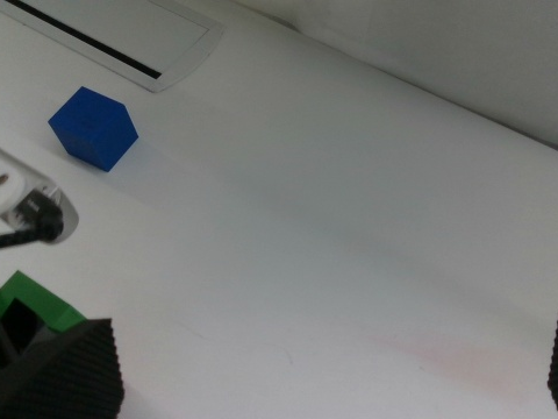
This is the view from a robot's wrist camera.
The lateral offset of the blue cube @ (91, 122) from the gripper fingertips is 21.9 centimeters left.
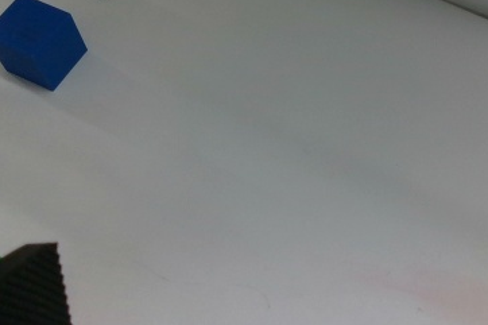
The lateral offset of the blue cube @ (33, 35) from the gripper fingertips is 22.0 centimeters left.
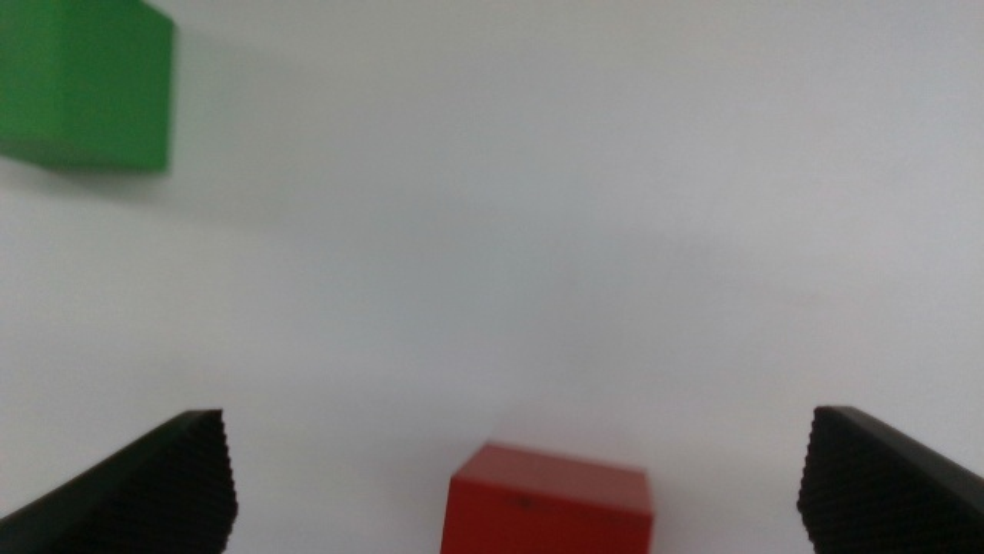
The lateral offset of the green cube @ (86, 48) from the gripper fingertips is 11.7 centimeters left.
